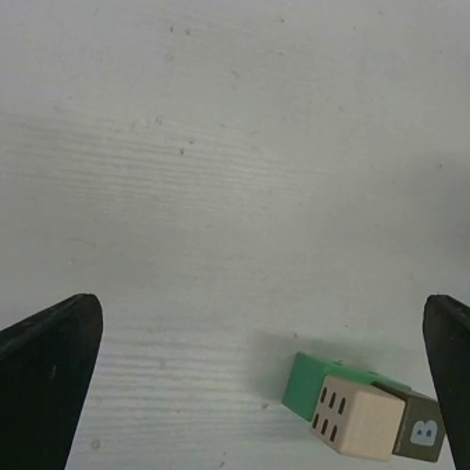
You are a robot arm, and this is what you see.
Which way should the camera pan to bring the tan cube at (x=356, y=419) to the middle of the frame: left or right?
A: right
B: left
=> A
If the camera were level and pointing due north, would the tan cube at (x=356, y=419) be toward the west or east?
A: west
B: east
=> B
